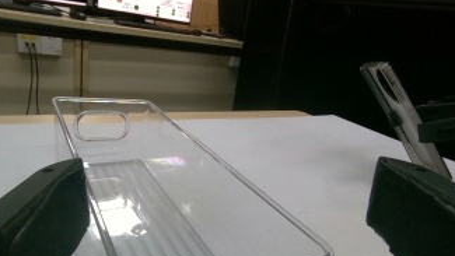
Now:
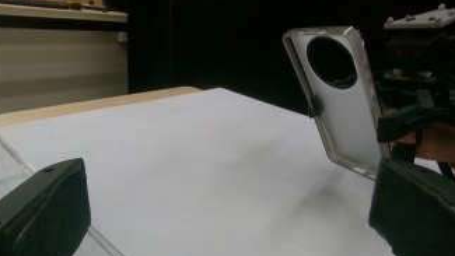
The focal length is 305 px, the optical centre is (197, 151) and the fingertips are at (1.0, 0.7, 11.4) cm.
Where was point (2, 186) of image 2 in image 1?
[158, 163]
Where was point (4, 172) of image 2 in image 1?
[164, 152]
